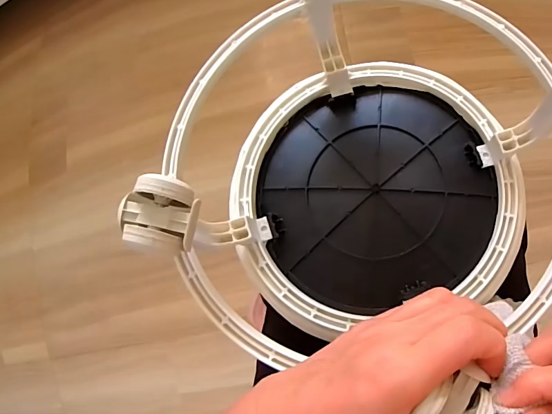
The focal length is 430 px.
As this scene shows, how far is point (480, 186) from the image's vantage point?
32.1 centimetres

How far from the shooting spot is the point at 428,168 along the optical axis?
33.1cm

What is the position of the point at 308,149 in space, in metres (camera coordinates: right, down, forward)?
(0.027, -0.049, 0.365)

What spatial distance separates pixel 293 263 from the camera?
34.8 centimetres

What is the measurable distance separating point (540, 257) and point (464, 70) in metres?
0.434

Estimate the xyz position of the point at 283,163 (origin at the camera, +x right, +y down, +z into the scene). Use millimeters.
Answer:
(6, -37, 371)

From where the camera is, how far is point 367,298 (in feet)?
1.064

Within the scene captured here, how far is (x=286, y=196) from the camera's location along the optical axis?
1.188 ft

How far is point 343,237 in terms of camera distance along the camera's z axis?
33.8 cm

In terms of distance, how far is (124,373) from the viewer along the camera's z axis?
2.784 ft

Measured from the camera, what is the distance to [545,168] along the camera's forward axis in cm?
72.1

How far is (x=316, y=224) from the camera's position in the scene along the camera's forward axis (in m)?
0.348

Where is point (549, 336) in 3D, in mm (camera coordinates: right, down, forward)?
(127, 60, 163)
